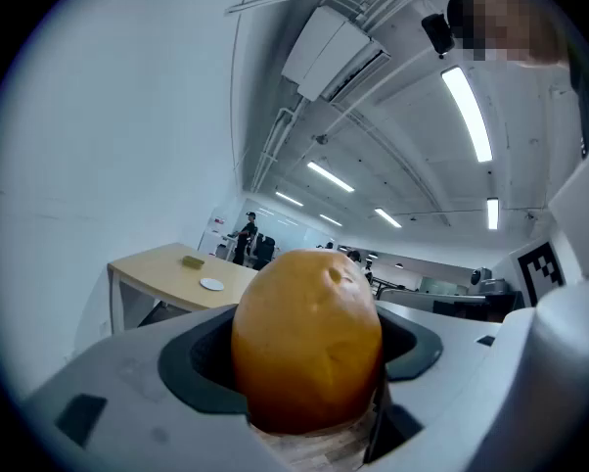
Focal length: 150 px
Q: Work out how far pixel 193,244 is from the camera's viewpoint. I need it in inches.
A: I'd say 78.3 in.
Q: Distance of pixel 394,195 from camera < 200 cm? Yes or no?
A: no
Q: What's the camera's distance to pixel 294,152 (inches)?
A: Close to 147.4 in.
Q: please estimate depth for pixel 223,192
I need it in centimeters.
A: I'd estimate 260.3 cm.
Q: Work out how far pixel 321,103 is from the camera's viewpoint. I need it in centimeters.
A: The depth is 189.6 cm.
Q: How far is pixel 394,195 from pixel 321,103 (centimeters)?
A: 309.3 cm
